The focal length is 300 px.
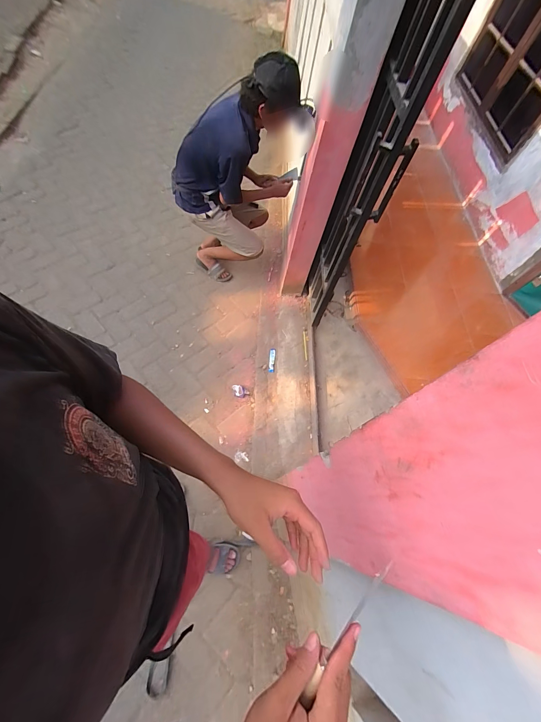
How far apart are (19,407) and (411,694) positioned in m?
0.750

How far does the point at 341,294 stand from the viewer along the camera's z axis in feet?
6.741

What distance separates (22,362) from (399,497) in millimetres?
485

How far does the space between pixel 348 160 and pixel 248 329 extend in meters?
1.019

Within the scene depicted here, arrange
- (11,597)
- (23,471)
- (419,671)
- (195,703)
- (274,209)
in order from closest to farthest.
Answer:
(11,597) → (23,471) → (419,671) → (195,703) → (274,209)

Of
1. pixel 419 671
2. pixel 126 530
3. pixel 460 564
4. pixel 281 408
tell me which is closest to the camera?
pixel 126 530

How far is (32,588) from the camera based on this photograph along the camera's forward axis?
0.184 m

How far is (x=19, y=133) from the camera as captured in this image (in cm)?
192.2

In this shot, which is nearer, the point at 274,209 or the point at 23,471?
the point at 23,471

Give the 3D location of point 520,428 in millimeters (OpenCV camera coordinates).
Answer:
(216, 58, 254)

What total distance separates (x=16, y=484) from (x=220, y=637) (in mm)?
1456

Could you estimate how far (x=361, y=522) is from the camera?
571 millimetres

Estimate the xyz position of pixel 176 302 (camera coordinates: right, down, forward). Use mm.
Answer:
(-579, -363, 1828)

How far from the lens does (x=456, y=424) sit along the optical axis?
1.062 feet

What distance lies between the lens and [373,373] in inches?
72.01

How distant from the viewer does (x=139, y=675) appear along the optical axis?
1128 mm

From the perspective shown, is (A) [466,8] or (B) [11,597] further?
(A) [466,8]

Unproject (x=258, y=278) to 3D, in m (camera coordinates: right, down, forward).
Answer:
(-0.082, -0.573, 2.034)

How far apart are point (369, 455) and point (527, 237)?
2504 mm

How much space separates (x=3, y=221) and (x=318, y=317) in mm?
1927

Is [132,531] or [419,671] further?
[419,671]

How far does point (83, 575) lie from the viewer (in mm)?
219

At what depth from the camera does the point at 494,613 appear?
0.295 m
